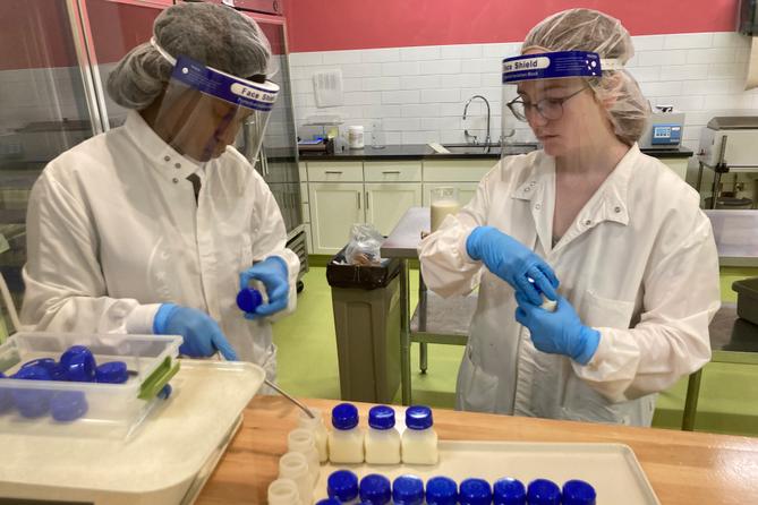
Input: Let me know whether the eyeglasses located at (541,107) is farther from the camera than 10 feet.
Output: nope
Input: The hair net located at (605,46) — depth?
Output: about 4.5 feet
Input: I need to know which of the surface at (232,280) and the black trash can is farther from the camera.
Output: the black trash can
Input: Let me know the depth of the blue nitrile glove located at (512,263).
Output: about 4.6 feet
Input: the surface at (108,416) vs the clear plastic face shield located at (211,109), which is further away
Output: the clear plastic face shield located at (211,109)
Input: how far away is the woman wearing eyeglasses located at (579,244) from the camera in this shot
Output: about 4.8 feet
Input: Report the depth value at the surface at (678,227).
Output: about 4.5 feet
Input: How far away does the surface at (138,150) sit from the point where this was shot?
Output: about 4.7 feet
